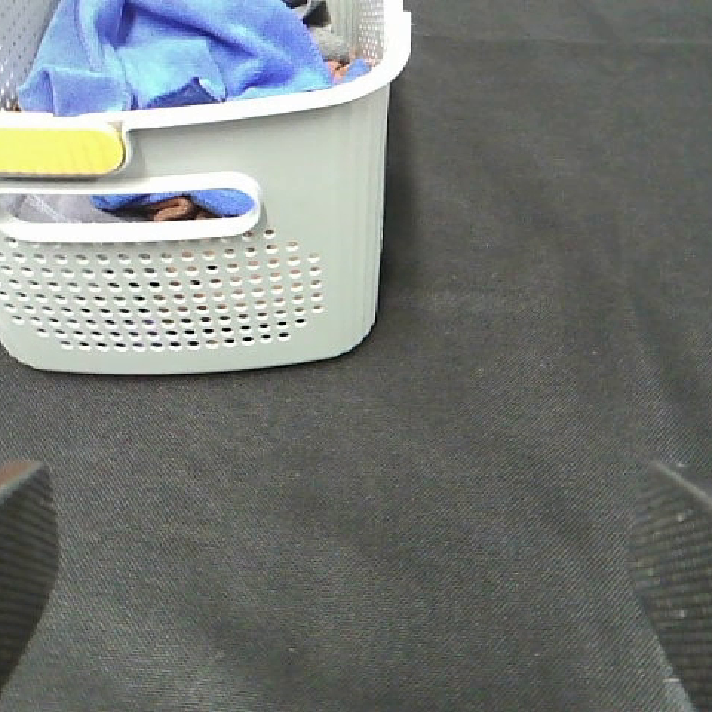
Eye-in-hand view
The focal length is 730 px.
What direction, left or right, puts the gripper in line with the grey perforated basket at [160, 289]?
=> left
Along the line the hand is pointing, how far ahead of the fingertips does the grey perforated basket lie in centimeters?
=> 25.4 centimeters
